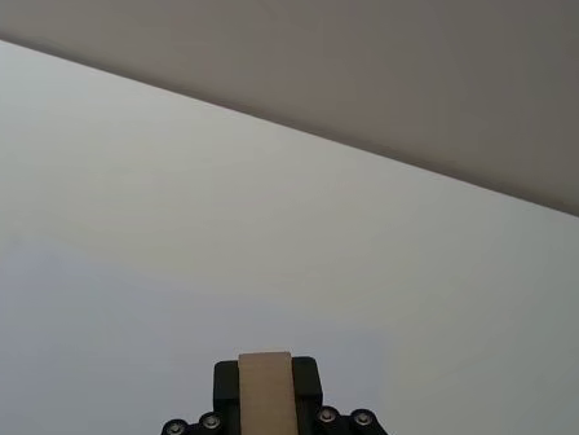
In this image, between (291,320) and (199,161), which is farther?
(199,161)

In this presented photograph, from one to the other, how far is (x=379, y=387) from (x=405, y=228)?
12.0 cm

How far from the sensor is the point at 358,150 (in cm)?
40.1

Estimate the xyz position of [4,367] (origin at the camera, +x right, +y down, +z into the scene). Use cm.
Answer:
(-14.5, 7.6, 24.5)

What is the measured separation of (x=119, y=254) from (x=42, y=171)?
94mm

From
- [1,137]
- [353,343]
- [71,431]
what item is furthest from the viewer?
[1,137]

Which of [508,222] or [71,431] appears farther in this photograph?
[508,222]

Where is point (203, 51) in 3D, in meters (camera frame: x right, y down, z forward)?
(-0.070, -0.134, 0.413)

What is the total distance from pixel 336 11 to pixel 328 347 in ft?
0.761

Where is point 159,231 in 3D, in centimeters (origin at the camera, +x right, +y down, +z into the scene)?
(-8.3, 0.9, 32.1)

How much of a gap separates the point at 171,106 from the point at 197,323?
202 mm

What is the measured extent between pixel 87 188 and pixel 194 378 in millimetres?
158

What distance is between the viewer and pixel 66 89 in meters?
0.407

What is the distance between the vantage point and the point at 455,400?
266mm

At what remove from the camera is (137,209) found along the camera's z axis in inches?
13.02

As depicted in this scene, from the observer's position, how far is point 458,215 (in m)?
0.363

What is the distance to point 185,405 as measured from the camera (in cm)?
24.4

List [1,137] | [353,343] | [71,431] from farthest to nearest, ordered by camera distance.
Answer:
[1,137] > [353,343] > [71,431]

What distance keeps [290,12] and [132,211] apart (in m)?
0.183

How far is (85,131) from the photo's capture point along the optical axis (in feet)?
1.232

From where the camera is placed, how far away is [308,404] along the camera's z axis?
0.147m

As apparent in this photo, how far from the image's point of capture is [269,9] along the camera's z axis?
37.8cm

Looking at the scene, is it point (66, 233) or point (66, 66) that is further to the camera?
point (66, 66)
